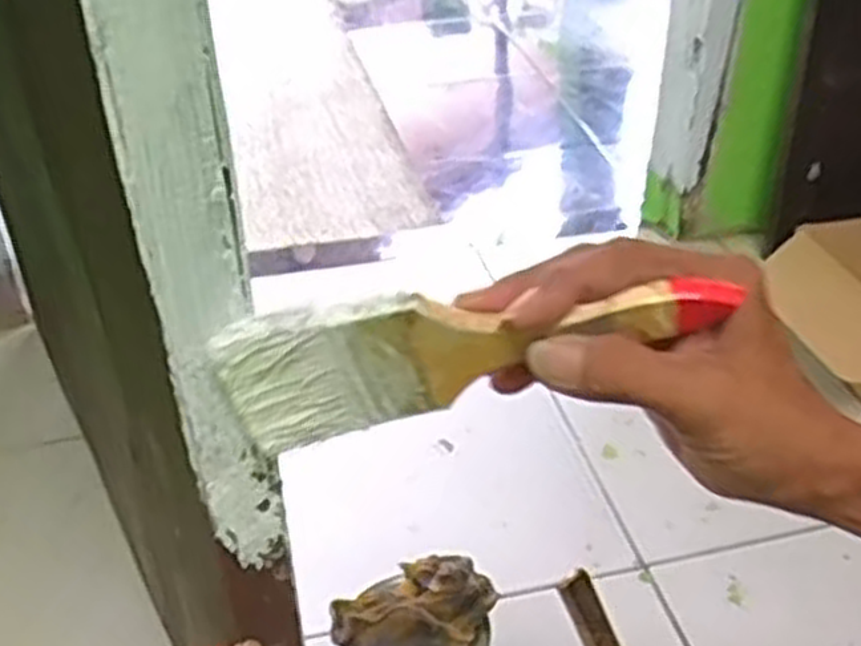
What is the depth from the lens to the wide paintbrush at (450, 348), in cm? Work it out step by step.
Opposite edges: (242, 430), (733, 283)
Real span across the line of sight ≈ 18.1 cm
Span in pixels = √((733 − 242)² + (430 − 283)²) = 513 px
Focal length ≈ 1000 px
Depth = focal length × real span ÷ span in pixels = 1000 × 18.1 ÷ 513 = 35.3 cm
